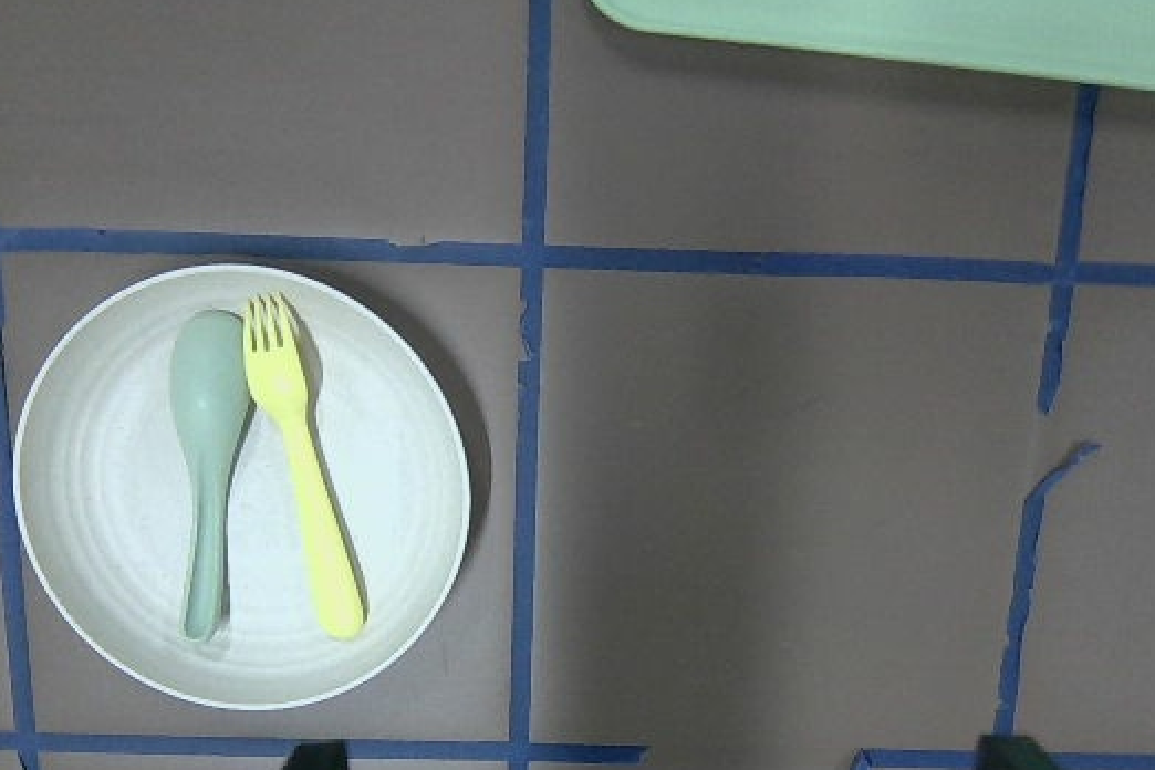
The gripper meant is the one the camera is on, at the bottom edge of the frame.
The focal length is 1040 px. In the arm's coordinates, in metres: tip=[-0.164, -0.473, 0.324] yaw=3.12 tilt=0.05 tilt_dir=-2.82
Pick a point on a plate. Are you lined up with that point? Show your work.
Plate: at (102, 474)
Spot straight below the gripper: (594, 464)
Gap right in the picture: about -0.227 m
Gap up in the picture: about 0.000 m
Picture right, in the arm's axes = (cos(yaw), sin(yaw)) = (cos(3.12), sin(3.12)) = (-1.000, 0.022)
Picture up, in the arm's axes = (-sin(yaw), cos(yaw)) = (-0.022, -1.000)
Move = gap right * picture right + gap up * picture up = -0.227 * (-1.000, 0.022) + 0.000 * (-0.022, -1.000) = (0.227, -0.005) m
Goal = tip + move = (-0.164, -0.473) + (0.227, -0.005) = (0.063, -0.478) m
Length of the move = sqrt(0.227^2 + (-0.005)^2) = 0.227 m
Lined up (within 0.02 m)? 0.227 >= 0.02, so no
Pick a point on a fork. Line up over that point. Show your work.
Fork: at (268, 324)
Spot straight below the gripper: (594, 464)
Gap right in the picture: about -0.141 m
Gap up in the picture: about 0.066 m
Picture right, in the arm's axes = (cos(yaw), sin(yaw)) = (cos(3.12), sin(3.12)) = (-1.000, 0.022)
Picture up, in the arm's axes = (-sin(yaw), cos(yaw)) = (-0.022, -1.000)
Move = gap right * picture right + gap up * picture up = -0.141 * (-1.000, 0.022) + 0.066 * (-0.022, -1.000) = (0.140, -0.069) m
Goal = tip + move = (-0.164, -0.473) + (0.140, -0.069) = (-0.024, -0.542) m
Length of the move = sqrt(0.140^2 + (-0.069)^2) = 0.156 m
Lined up before moving (within 0.02 m)? 0.156 >= 0.02, so no
